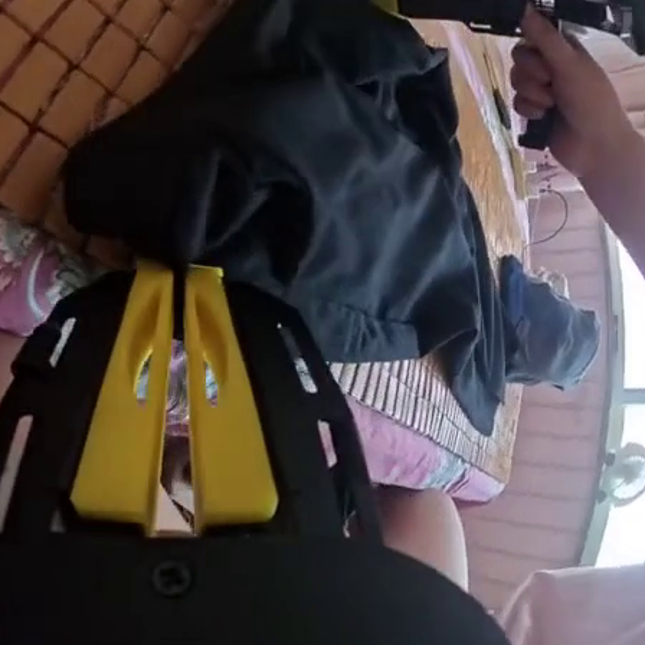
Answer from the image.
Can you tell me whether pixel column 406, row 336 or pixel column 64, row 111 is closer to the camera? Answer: pixel column 64, row 111
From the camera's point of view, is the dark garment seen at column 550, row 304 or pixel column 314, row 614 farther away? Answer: dark garment seen at column 550, row 304
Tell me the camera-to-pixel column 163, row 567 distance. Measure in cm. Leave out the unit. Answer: 4.9
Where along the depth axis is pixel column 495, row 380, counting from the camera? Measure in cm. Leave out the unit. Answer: 84.9
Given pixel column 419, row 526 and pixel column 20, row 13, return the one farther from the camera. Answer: pixel column 419, row 526
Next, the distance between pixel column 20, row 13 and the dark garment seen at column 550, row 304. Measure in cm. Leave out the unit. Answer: 127.0
